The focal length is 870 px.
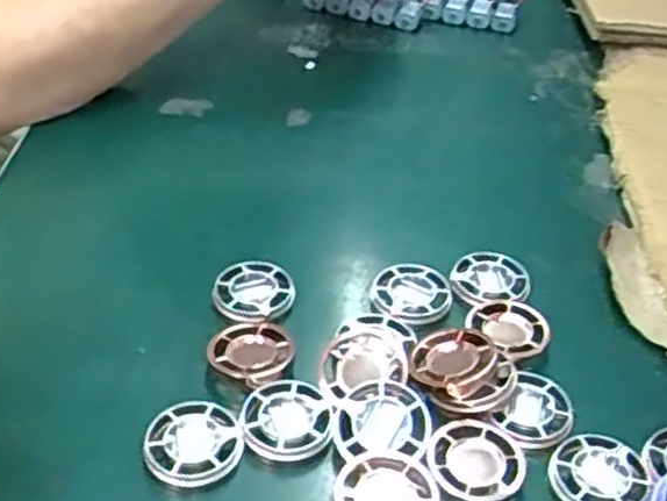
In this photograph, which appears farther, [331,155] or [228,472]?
[331,155]

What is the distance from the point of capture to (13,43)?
20.53 inches

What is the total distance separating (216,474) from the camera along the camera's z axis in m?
0.349

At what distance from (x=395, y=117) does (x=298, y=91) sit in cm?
7.7

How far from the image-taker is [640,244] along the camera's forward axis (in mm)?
471

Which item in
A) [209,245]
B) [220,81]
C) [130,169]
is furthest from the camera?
[220,81]

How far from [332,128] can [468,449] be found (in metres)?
0.275

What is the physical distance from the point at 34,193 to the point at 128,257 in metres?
0.081

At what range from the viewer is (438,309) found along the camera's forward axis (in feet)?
1.401

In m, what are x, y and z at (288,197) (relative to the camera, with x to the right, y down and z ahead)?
(-0.027, -0.032, 0.520)

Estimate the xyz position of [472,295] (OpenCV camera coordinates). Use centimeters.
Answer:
(7.0, 2.3, 44.0)

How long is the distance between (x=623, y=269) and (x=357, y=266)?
0.455 feet

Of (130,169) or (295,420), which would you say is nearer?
(295,420)

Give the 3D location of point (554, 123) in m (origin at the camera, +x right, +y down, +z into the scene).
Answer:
(0.148, -0.085, 0.580)

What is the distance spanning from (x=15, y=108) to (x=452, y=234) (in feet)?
0.920

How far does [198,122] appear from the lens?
58.1 cm

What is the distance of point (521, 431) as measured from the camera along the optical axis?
0.368m

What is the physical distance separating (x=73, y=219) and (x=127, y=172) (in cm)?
5.6

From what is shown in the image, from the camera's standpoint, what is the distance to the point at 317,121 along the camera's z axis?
0.581 m

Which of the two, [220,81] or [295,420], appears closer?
[295,420]

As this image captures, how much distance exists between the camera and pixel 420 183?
0.530 metres

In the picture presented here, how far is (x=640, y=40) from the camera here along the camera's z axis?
64.6cm

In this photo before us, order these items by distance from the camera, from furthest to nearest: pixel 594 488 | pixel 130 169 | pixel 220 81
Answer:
pixel 220 81
pixel 130 169
pixel 594 488
